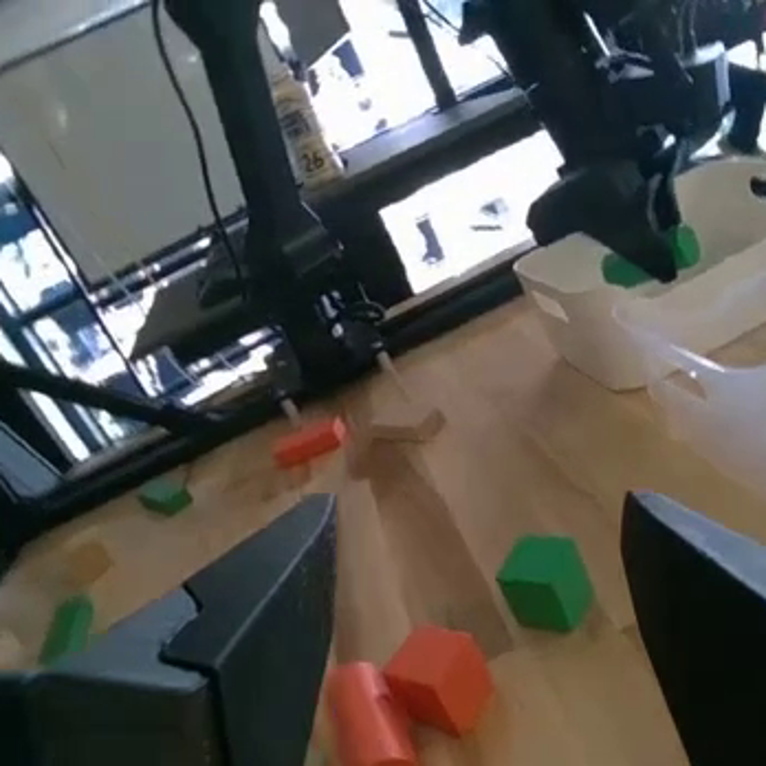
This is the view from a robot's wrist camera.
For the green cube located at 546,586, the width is 3.7 centimetres.
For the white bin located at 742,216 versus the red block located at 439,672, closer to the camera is the red block.
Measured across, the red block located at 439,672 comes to 4.4 centimetres.
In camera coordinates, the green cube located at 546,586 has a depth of 31.5 centimetres.
